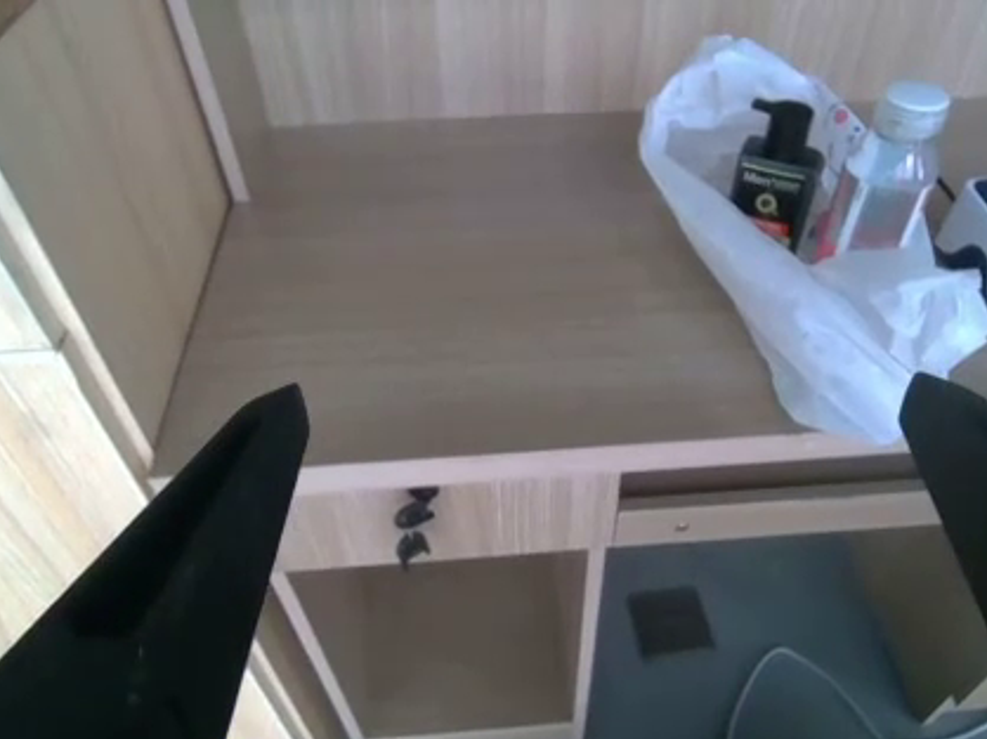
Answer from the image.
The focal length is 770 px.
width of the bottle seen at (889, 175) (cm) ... 5
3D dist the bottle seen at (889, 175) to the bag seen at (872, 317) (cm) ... 8
